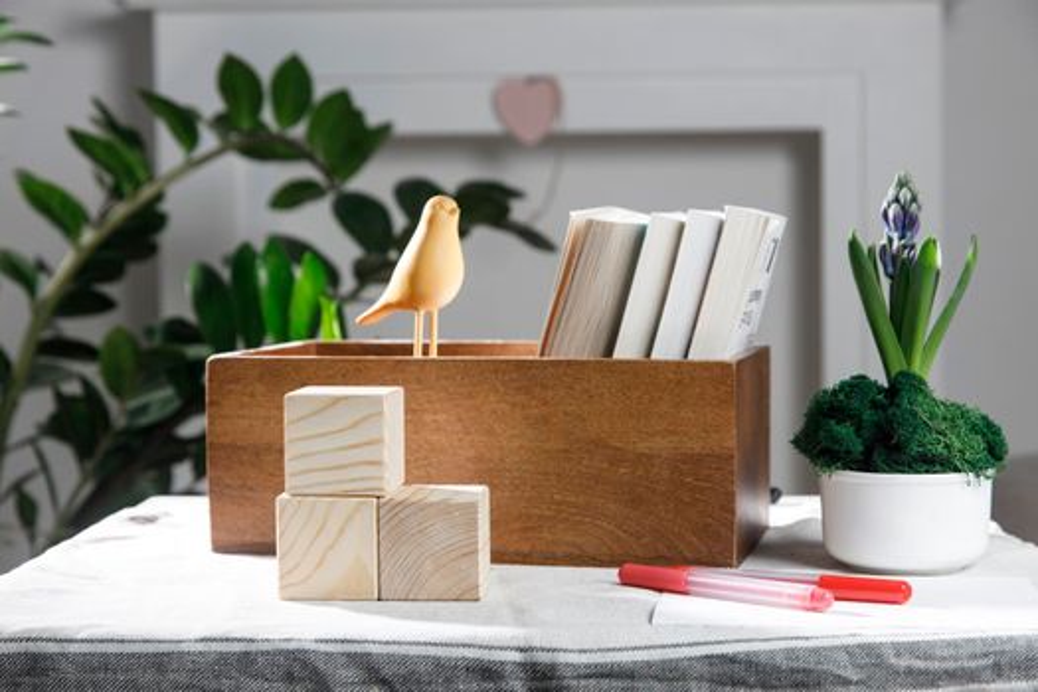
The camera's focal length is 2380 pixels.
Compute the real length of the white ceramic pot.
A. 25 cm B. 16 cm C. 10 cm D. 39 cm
C

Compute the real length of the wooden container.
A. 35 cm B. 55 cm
A

